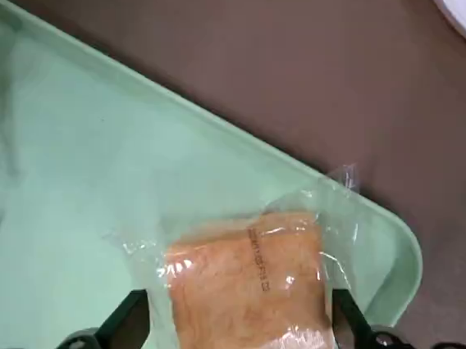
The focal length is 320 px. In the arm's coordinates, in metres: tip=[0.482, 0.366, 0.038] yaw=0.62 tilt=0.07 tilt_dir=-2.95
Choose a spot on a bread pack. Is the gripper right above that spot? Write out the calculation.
Bread pack: pixel (251, 289)
Going straight down, the gripper lands at: (242, 291)
Offset right in the image ≈ 0.005 m
Offset up in the image ≈ 0.006 m
Image right, in the arm's axes = (cos(yaw), sin(yaw)) = (cos(0.62), sin(0.62)) = (0.814, 0.581)
Image up, in the arm's axes = (-sin(yaw), cos(yaw)) = (-0.581, 0.814)
Move = offset right × image right + offset up × image up = 0.005 × (0.814, 0.581) + 0.006 × (-0.581, 0.814) = (0.001, 0.008) m
Target = tip + move = (0.482, 0.366) + (0.001, 0.008) = (0.483, 0.374) m
Length of the move = √(0.001² + 0.008²) = 0.008 m
Lined up (within 0.02 m)? 0.008 < 0.02, so yes
